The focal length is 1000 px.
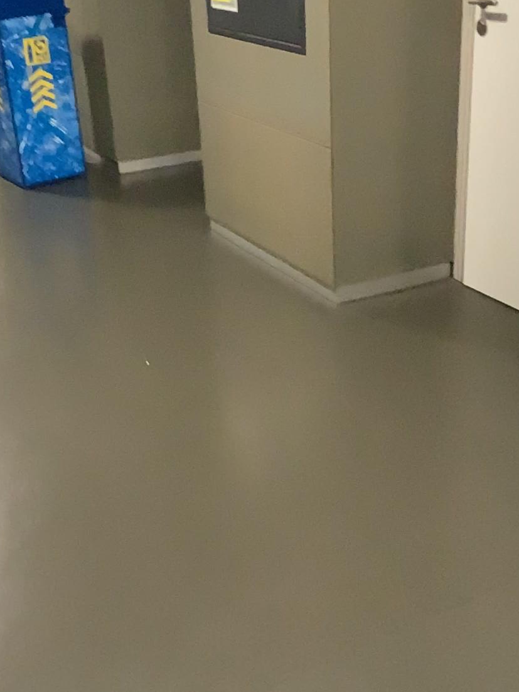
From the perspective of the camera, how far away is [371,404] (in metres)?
2.92

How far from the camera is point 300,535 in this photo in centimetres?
238

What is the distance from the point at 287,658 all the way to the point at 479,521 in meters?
0.64

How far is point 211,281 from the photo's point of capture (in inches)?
151

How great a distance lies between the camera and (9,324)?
11.7ft

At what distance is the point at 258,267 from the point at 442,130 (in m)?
0.89

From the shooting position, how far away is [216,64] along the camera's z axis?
389cm

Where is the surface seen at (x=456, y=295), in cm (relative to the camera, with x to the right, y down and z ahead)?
(70, -18, 359)

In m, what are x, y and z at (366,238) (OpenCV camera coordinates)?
(0.38, -0.38, 3.52)

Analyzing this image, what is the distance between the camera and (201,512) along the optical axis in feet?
8.15

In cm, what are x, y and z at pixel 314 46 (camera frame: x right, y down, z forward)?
(18, -98, 323)

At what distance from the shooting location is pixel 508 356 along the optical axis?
3.14 m

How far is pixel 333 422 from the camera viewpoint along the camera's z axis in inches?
111

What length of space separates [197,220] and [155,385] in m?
1.62

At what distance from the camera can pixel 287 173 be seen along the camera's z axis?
362 centimetres
